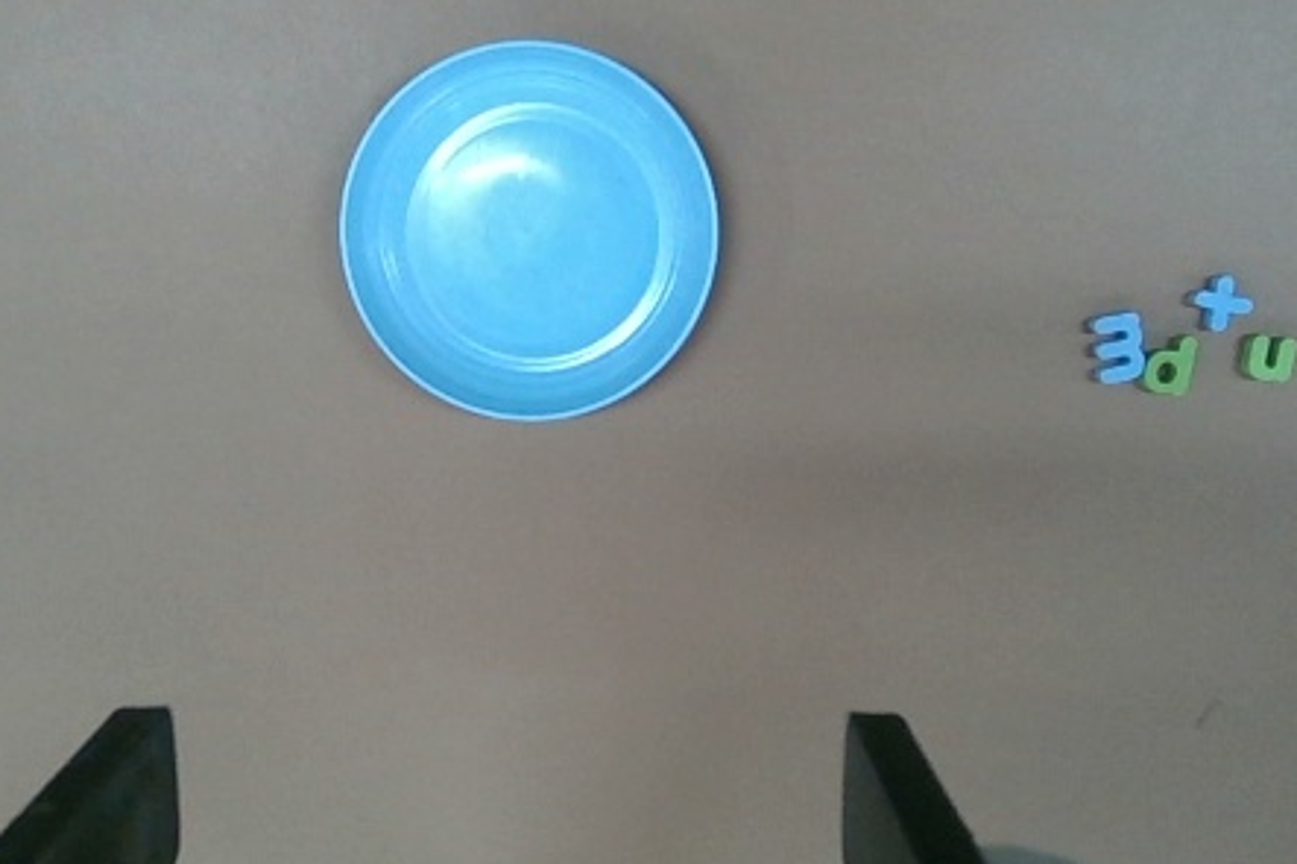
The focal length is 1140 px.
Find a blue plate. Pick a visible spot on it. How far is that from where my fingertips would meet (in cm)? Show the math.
Where the fingertips would meet: pixel (509, 778), depth ≈ 16.4 cm
Blue plate: pixel (534, 229), depth ≈ 61.3 cm
Ahead = object depth - fingertip depth = 61.3 - 16.4 = 44.9 cm
Right of the fingertips ≈ -1.4 cm
Down from the fingertips ≈ -12.7 cm
Total distance = √(ahead² + right² + down²) = √(44.9² + (-1.4)² + (-12.7)²) = 46.7 cm
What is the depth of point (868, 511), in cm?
63.6
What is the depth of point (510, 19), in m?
0.605
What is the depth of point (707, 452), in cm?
63.6
